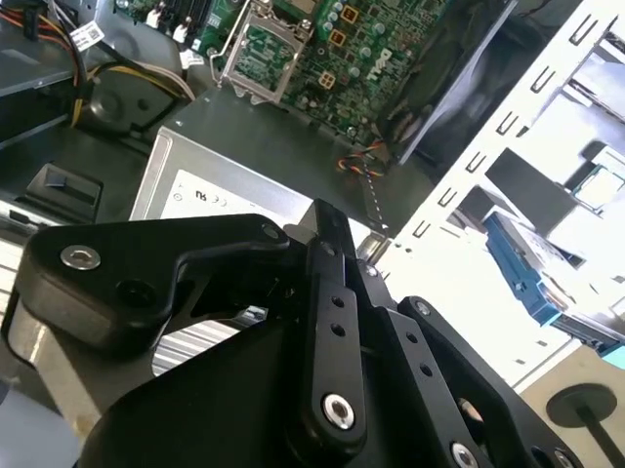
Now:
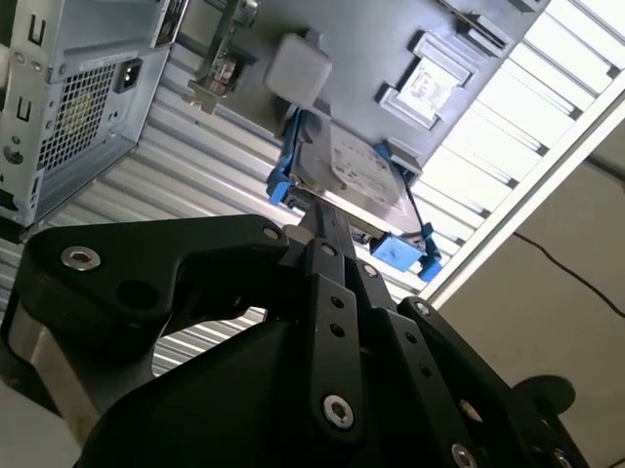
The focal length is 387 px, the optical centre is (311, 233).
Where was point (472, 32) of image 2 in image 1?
out of view
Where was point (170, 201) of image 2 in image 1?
hidden
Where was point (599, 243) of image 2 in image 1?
out of view
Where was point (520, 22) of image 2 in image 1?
out of view
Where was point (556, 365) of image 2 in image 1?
[596, 373]
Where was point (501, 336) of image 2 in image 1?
hidden
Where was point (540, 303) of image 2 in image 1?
hidden
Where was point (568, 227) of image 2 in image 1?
hidden
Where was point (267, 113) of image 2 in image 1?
hidden
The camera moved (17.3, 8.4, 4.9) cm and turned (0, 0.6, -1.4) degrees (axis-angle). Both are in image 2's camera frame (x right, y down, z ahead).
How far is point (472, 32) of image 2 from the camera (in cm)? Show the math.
In image 1: out of view, so can't triangulate
Depth: about 28.6 cm
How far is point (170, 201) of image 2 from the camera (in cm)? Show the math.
In image 1: hidden, so can't triangulate
Depth: about 39.4 cm
